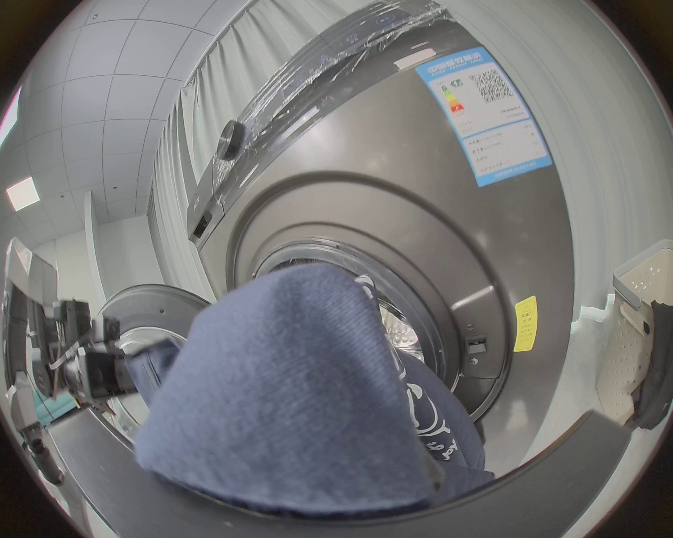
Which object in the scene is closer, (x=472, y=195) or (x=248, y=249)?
(x=472, y=195)

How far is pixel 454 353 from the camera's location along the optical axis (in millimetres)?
155

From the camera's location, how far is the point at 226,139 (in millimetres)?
194

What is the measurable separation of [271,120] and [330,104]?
7.2cm

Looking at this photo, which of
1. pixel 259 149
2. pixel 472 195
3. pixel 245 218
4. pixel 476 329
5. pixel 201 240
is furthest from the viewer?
pixel 201 240

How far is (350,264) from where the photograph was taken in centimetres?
18.1

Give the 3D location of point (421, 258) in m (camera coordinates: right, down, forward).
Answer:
(0.073, -0.009, 0.150)

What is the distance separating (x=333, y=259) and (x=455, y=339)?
0.481 feet

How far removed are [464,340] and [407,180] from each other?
15.5 centimetres

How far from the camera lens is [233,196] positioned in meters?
0.24

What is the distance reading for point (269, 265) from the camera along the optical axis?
0.808 ft

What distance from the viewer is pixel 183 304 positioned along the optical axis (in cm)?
28.3

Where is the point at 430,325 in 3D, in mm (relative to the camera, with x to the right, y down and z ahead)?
(89, 54, 157)

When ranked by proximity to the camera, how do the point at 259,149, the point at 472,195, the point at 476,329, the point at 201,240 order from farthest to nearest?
1. the point at 201,240
2. the point at 259,149
3. the point at 476,329
4. the point at 472,195

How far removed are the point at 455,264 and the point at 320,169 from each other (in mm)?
148

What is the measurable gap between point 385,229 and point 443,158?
76 mm

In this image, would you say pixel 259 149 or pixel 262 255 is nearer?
pixel 259 149

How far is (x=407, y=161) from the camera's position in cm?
12.3

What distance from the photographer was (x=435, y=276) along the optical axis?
14.8cm

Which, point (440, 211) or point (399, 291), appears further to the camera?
point (399, 291)

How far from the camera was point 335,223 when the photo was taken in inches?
7.22

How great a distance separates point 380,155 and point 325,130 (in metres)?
0.06

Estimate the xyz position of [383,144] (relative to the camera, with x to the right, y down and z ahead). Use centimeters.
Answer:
(3.7, -10.0, 12.7)
